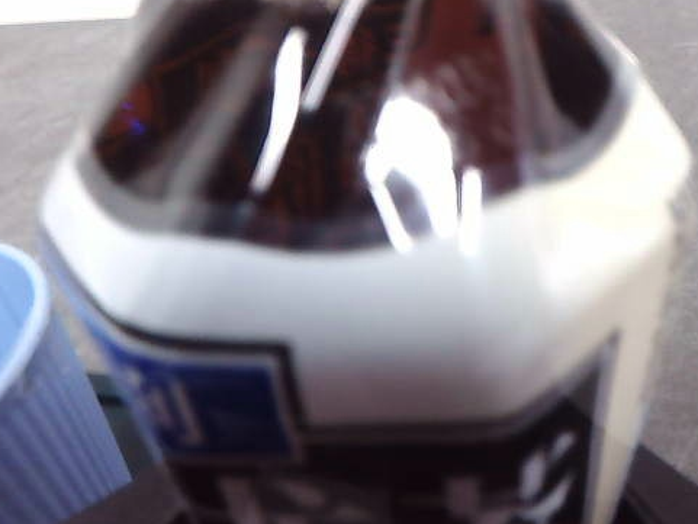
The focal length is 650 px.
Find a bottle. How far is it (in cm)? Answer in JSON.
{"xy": [363, 228], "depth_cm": 7.1}
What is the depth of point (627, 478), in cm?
8.6
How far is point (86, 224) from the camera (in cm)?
15.8
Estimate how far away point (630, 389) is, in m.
0.210
